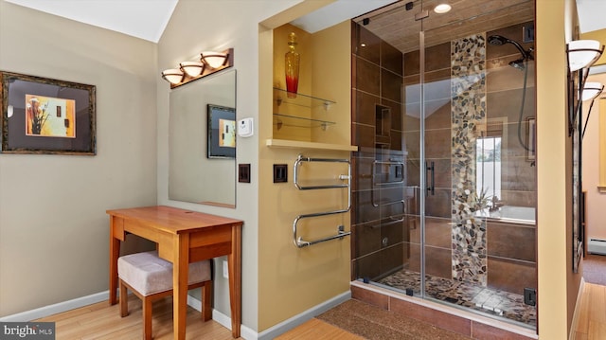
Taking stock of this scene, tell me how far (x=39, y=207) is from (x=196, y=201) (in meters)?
1.16

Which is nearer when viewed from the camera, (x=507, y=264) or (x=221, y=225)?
(x=221, y=225)

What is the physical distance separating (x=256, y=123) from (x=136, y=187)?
1.59 m

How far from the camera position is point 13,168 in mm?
2381

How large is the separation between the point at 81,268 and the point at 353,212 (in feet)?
7.72

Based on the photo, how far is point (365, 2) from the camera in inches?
104

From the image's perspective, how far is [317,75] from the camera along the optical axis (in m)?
3.12

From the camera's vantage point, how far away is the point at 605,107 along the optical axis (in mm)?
4469

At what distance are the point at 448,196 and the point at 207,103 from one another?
2515 mm

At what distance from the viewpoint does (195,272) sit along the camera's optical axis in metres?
2.30

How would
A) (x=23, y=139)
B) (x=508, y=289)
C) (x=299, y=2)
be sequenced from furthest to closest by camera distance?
(x=508, y=289)
(x=23, y=139)
(x=299, y=2)

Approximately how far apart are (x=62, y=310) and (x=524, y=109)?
417 cm

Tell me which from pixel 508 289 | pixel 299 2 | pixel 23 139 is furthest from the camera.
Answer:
pixel 508 289

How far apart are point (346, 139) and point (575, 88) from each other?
5.67 ft

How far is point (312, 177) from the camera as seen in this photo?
98.7 inches

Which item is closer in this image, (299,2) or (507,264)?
(299,2)

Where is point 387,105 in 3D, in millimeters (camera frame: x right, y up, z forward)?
(863, 656, 3301)

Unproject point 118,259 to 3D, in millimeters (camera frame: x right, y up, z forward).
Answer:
(-1406, -679, 2475)

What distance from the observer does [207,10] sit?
2.58m

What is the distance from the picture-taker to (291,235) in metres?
2.34

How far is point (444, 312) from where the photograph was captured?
2.31 m

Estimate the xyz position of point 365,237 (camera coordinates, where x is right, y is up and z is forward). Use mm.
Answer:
(592, -641, 3092)

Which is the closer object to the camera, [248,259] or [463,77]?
[248,259]
